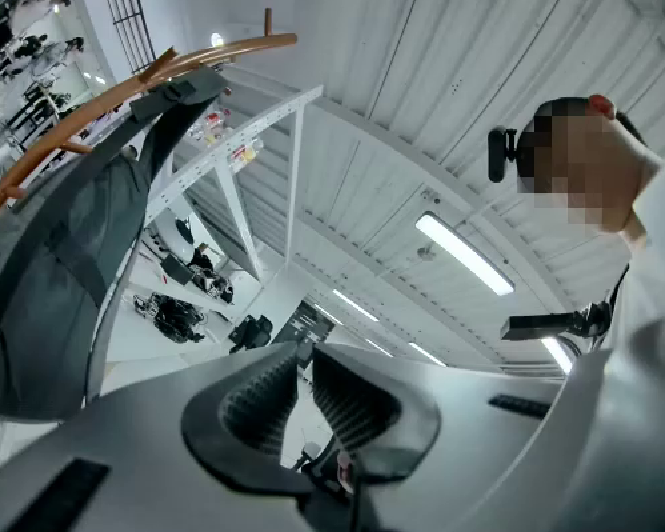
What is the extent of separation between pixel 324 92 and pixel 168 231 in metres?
1.754

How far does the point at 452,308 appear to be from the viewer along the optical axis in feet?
11.084

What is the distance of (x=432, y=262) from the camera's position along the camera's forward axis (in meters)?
2.726

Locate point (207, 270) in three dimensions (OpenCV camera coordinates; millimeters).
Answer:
(-933, 43, 1325)

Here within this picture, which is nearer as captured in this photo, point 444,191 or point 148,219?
point 148,219

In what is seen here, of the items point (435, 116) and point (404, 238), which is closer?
point (435, 116)

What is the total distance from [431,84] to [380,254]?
2482 millimetres

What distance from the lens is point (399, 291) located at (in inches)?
138.43

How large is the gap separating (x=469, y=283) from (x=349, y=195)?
2.056 m

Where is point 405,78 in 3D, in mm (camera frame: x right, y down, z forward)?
(588, -1349, 1093)

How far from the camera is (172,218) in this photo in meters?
0.937

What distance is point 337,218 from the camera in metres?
3.104

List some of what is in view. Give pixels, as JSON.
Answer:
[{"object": "coat rack", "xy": [213, 54]}]

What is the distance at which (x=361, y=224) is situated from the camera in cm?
291.7

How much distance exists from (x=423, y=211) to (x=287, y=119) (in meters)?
1.816

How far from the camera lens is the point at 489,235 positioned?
163.1 cm

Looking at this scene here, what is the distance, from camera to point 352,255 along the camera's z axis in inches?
135.39

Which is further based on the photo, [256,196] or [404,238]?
[404,238]
